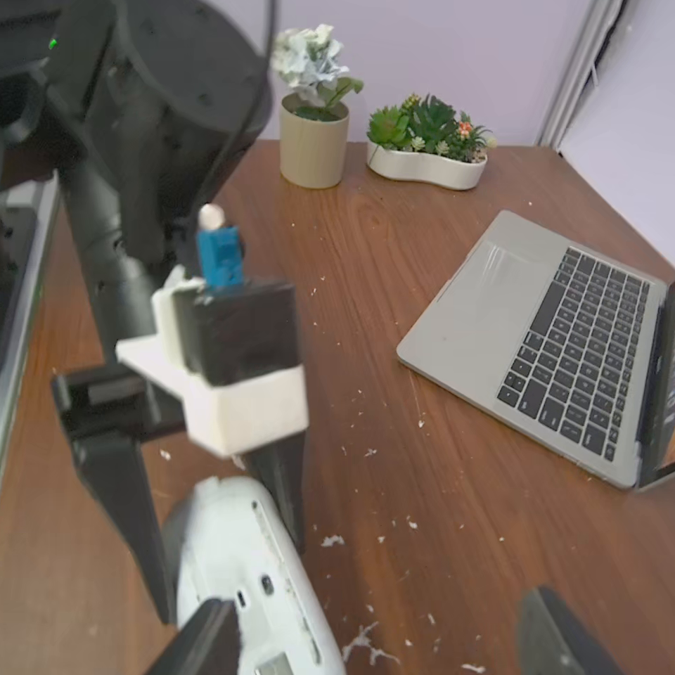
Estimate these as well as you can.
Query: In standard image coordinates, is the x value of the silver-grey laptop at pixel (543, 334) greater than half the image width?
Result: yes
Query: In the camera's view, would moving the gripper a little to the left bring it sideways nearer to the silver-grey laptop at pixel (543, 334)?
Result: no
